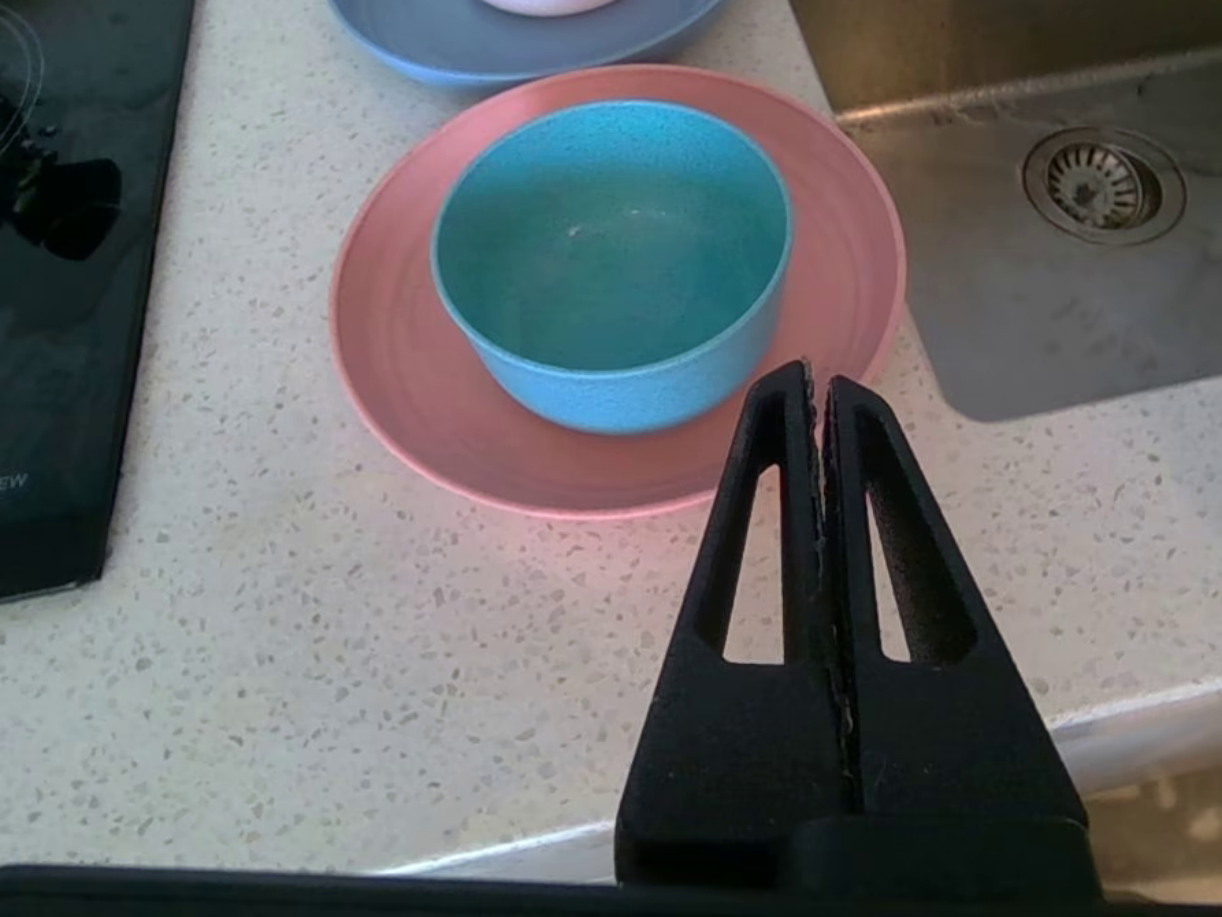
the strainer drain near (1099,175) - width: 110 mm
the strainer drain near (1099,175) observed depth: 644 mm
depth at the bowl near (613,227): 318 mm
